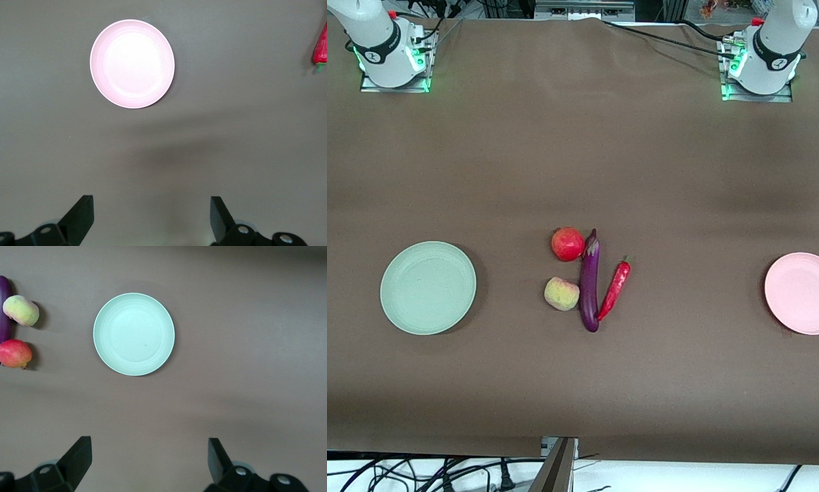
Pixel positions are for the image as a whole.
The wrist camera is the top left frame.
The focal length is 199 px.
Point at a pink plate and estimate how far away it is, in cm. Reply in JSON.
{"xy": [132, 63], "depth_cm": 46.8}
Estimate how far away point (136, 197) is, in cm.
56.5
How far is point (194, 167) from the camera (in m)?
0.532
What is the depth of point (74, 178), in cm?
56.0
